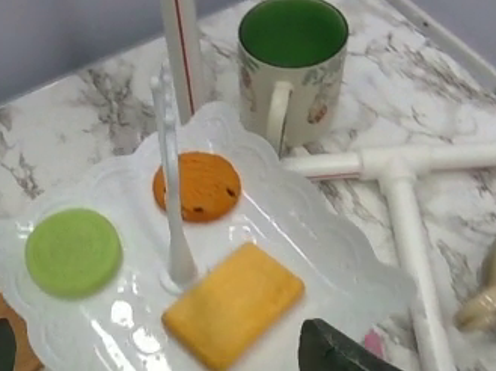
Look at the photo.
Which way would a fan aimed from the orange cookie at the green disc push the air, left or right as seen by the camera? Left.
Suppose the lens faces south horizontally: is the green disc more to the west or east of the image centre? East.
If the robot must leave behind whichever item appears nearer the bottom of the photo, which of the yellow biscuit or the orange cookie does it take? The orange cookie.
